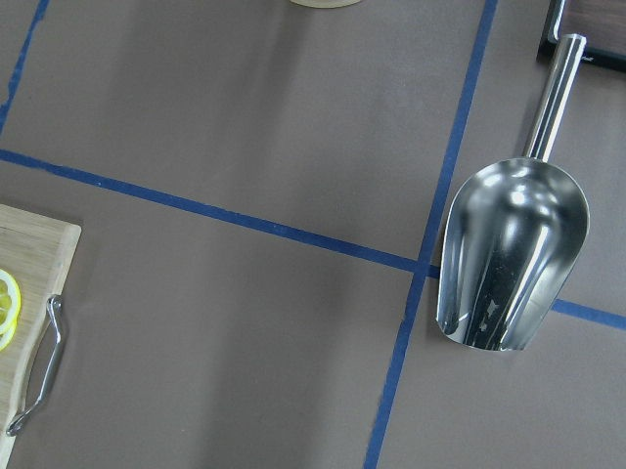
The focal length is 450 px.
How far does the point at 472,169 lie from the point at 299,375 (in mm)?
220

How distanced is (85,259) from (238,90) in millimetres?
197

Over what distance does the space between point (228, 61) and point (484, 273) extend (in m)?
0.280

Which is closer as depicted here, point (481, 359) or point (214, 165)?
point (481, 359)

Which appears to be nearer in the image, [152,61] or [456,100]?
[456,100]

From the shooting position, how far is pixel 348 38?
394mm

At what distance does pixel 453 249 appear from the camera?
0.346 m

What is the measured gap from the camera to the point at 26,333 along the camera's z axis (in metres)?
0.371

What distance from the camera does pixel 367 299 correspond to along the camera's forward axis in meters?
0.367

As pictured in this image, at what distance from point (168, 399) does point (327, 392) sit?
5.12 inches

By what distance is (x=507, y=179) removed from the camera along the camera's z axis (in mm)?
332

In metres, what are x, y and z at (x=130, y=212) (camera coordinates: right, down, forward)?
(-0.159, -0.018, 0.391)

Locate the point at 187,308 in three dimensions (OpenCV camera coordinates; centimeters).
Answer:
(-10.6, 6.3, 37.8)

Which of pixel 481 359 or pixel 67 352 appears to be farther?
pixel 67 352

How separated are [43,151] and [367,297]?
0.314 meters

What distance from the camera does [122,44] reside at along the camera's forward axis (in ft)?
1.345

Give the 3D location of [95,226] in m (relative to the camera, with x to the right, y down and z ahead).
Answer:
(-0.190, -0.006, 0.392)

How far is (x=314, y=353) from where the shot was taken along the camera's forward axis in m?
0.365

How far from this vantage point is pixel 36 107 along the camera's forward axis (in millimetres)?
409

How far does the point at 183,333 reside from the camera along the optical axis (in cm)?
37.6

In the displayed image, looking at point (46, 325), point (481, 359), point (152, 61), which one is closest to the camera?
point (481, 359)

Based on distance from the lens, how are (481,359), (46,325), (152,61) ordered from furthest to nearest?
(152,61) > (46,325) > (481,359)

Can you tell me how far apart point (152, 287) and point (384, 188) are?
0.699ft
